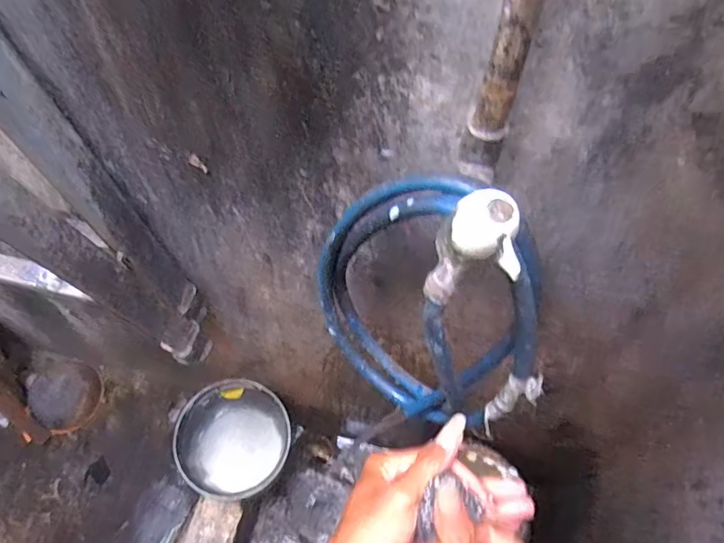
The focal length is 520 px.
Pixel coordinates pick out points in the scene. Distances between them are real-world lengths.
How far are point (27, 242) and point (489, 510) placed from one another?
424mm

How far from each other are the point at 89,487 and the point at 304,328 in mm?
879

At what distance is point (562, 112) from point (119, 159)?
0.42 m

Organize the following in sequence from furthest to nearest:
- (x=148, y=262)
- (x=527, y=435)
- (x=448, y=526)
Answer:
(x=527, y=435), (x=148, y=262), (x=448, y=526)

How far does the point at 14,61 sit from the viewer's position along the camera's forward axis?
40.7 centimetres

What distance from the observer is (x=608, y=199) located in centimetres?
43.0

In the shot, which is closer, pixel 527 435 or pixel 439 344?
pixel 439 344

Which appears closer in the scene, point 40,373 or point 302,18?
point 302,18

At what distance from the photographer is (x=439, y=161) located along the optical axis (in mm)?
434

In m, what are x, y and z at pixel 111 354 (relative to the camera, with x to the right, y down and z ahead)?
(-0.658, 0.217, 1.307)

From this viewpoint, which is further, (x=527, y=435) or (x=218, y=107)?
(x=527, y=435)

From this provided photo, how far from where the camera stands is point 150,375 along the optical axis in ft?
4.31

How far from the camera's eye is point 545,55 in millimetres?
337

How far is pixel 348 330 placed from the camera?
1.949 feet

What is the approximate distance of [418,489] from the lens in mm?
332

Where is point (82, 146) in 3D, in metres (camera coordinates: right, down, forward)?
(-0.276, -0.123, 0.488)

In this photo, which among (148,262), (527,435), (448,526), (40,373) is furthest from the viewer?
(40,373)

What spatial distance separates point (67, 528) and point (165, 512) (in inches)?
9.92

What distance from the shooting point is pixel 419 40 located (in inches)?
13.56

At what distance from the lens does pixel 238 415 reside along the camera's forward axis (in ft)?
3.94

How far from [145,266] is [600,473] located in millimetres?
824

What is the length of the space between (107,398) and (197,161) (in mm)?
1058

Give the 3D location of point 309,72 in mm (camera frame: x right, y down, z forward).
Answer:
(-40, -149, 384)
